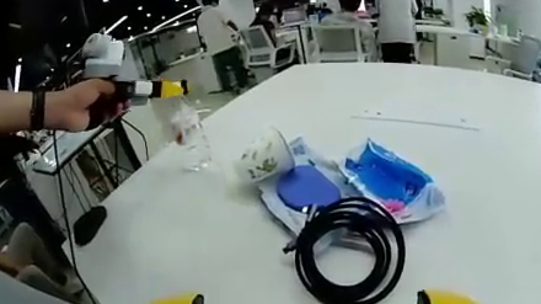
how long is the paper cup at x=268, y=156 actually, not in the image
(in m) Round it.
Approx. 0.08 m.
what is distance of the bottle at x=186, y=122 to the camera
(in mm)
Approx. 427 mm.
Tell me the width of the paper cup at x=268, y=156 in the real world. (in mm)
Approx. 56 mm.
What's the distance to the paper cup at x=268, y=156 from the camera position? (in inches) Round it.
Approx. 14 in.
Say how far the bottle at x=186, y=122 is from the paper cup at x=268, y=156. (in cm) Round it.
Approx. 19 cm.
